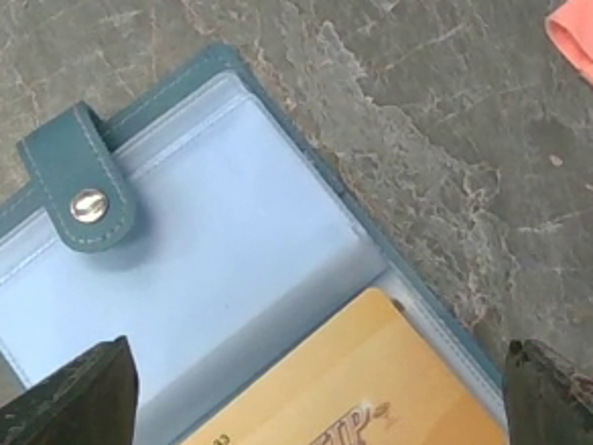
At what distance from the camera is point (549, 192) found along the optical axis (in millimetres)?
246

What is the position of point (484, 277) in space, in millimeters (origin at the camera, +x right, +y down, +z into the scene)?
(53, 15, 243)

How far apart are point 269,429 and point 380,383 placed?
3.2 centimetres

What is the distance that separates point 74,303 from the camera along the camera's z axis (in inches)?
9.25

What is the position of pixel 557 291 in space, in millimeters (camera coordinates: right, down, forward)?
(73, 19, 241)

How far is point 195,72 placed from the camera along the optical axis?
9.92 inches

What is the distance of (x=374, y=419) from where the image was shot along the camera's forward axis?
227 mm

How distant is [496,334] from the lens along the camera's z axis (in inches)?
9.44

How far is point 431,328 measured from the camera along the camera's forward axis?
0.23 metres

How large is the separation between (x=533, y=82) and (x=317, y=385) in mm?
107

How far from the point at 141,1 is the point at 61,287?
0.291 ft

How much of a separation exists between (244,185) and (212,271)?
0.03 m

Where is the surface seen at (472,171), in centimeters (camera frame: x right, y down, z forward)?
(5.0, -1.4, 24.9)

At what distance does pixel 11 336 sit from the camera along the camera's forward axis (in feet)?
0.77

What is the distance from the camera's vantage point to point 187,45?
0.26m

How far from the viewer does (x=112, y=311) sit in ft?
0.77

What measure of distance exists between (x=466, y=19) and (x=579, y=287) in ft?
0.28
